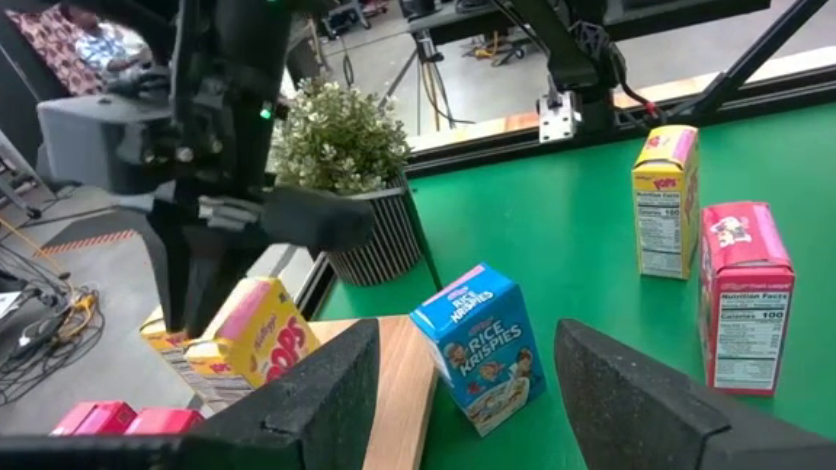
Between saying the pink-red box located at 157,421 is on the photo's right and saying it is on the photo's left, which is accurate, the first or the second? The second
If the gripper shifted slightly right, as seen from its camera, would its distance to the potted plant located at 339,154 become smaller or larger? Larger
